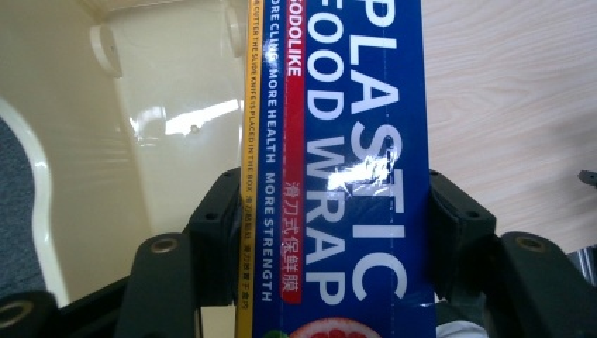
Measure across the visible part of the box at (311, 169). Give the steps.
Real span ≈ 5.3 cm
Opposite edges: (242, 169), (427, 169)
Span in pixels = 427 - 242 = 185 px
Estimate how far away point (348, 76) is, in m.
0.091
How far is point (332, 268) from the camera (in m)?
0.081
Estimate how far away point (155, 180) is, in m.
0.338
